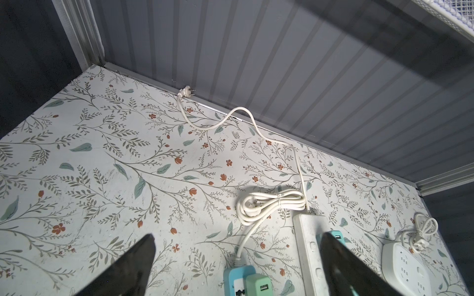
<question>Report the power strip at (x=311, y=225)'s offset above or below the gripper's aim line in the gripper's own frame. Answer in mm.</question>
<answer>Down: 216 mm</answer>
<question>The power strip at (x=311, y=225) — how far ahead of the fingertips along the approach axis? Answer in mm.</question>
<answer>Approx. 190 mm</answer>
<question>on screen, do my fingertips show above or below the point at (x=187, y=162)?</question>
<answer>Below</answer>
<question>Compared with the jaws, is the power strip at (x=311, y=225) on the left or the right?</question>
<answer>Right</answer>
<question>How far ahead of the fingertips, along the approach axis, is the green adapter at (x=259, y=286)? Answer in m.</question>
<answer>Approx. 0.065 m</answer>
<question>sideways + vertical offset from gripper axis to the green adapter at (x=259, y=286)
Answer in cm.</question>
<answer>Right: 3.2 cm, down: 17.8 cm</answer>
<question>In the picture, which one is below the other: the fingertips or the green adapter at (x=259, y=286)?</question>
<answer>The green adapter at (x=259, y=286)</answer>
